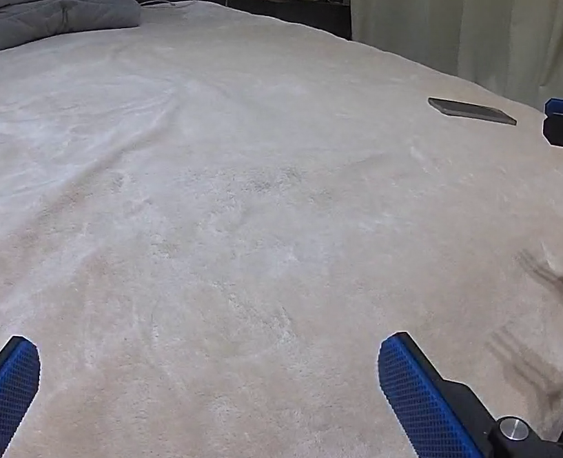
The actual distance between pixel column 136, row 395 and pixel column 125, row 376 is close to 0.014m.
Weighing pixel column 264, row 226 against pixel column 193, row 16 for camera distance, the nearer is pixel column 264, row 226.
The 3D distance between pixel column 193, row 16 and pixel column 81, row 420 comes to 1.512m.
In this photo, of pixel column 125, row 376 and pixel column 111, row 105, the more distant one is pixel column 111, row 105.
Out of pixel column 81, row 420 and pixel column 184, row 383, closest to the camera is pixel column 81, row 420.
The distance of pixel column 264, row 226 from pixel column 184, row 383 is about 0.162m.
